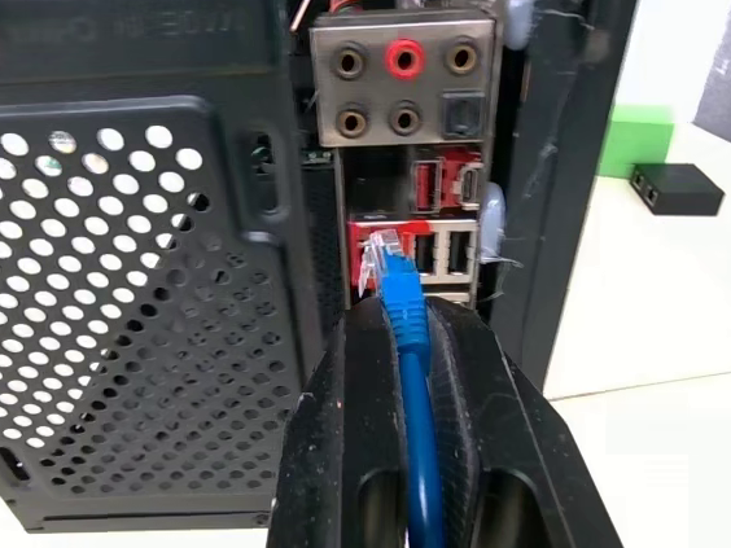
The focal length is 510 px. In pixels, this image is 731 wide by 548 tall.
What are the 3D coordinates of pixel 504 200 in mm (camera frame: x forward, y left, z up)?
(132, -36, 19)

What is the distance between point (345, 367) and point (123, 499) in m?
0.16

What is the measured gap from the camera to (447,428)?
0.07 m

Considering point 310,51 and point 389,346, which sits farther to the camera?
point 310,51

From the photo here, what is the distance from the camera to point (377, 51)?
0.348ft

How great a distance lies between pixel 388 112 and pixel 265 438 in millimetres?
116

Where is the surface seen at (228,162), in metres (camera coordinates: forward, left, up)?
(0.116, 0.031, 0.026)

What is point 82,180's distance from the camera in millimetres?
114

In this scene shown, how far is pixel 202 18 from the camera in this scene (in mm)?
95

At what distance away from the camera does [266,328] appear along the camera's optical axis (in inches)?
5.71

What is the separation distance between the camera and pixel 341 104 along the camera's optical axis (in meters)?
0.11

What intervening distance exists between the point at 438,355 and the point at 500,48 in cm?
7.0

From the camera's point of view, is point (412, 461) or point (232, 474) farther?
point (232, 474)

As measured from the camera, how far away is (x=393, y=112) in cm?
11.3

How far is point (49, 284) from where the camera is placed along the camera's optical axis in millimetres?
131

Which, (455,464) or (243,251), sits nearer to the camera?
(455,464)

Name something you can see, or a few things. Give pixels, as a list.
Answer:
- blue ethernet cable (415,425)

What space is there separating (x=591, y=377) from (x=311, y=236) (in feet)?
0.63
